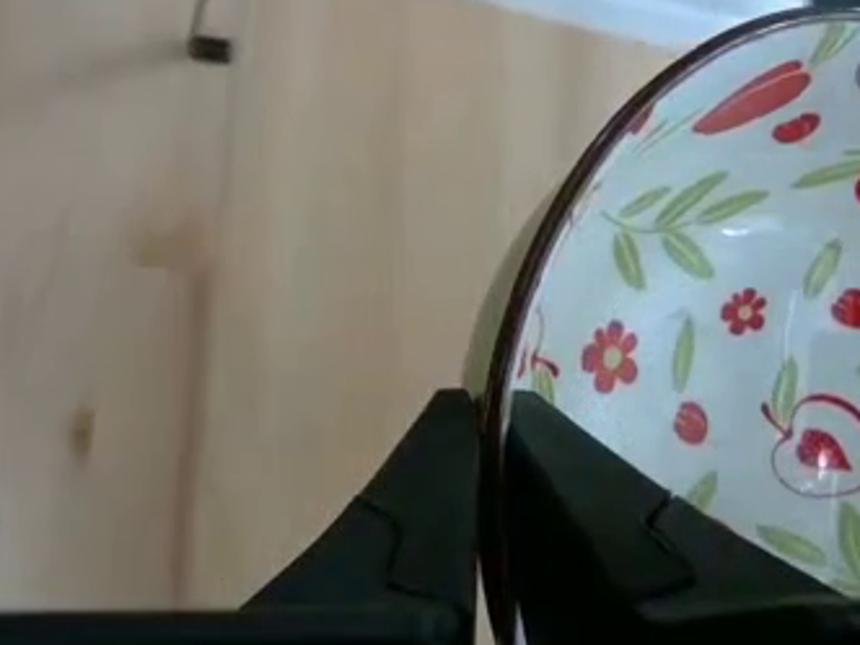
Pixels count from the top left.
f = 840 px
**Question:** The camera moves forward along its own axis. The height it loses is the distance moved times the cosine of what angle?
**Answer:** 26°

